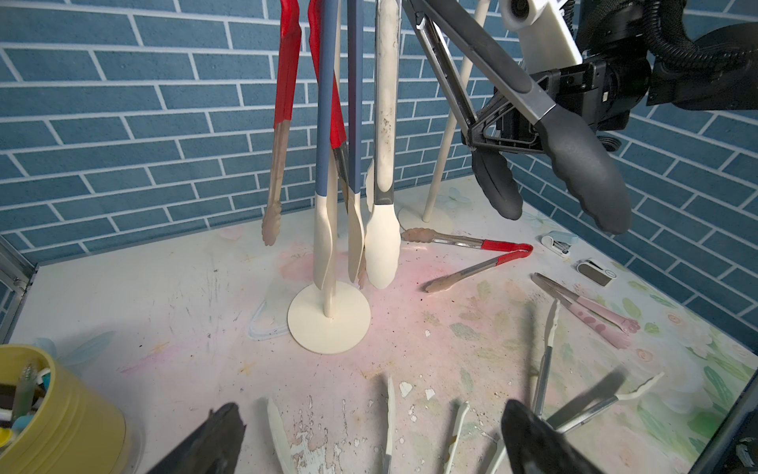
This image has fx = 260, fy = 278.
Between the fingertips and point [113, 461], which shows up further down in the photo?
point [113, 461]

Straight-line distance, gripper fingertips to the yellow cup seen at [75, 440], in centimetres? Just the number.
29.4

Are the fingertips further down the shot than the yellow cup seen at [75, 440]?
no

